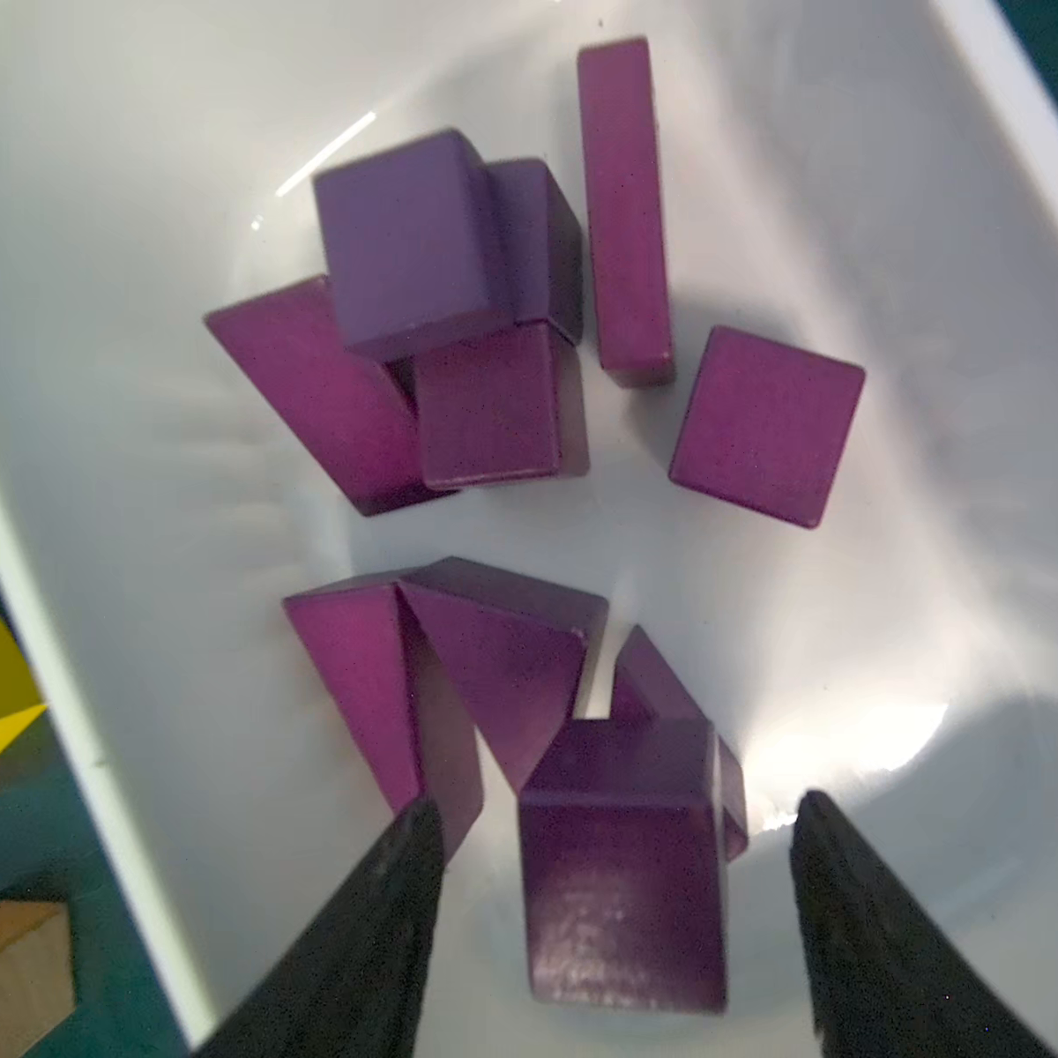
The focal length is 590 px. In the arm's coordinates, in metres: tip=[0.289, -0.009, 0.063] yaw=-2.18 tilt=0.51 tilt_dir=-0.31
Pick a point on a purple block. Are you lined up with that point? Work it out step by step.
Purple block: at (622, 880)
Going straight down, the gripper lands at: (608, 836)
Error right in the picture ≈ 0.003 m
Error up in the picture ≈ 0.000 m
Picture right, in the arm's axes = (cos(yaw), sin(yaw)) = (cos(-2.18), sin(-2.18)) = (-0.572, -0.820)
Picture up, in the arm's axes = (-sin(yaw), cos(yaw)) = (0.820, -0.572)
Move = error right × picture right + error up × picture up = 0.003 × (-0.572, -0.820) + 0.000 × (0.820, -0.572) = (-0.002, -0.002) m
Goal = tip + move = (0.289, -0.009) + (-0.002, -0.002) = (0.287, -0.011) m
Distance to move = √((-0.002)² + (-0.002)²) = 0.003 m
Lined up (within 0.02 m)? 0.003 < 0.02, so yes
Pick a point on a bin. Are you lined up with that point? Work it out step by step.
Bin: at (1039, 458)
Going straight down, the gripper lands at: (608, 836)
Error right in the picture ≈ 0.068 m
Error up in the picture ≈ 0.057 m
Picture right, in the arm's axes = (cos(yaw), sin(yaw)) = (cos(-2.18), sin(-2.18)) = (-0.572, -0.820)
Picture up, in the arm's axes = (-sin(yaw), cos(yaw)) = (0.820, -0.572)
Move = error right × picture right + error up × picture up = 0.068 × (-0.572, -0.820) + 0.057 × (0.820, -0.572) = (0.008, -0.088) m
Goal = tip + move = (0.289, -0.009) + (0.008, -0.088) = (0.297, -0.097) m
Distance to move = √(0.008² + (-0.088)²) = 0.088 m
Lined up (within 0.02 m)? 0.088 ≥ 0.02, so no
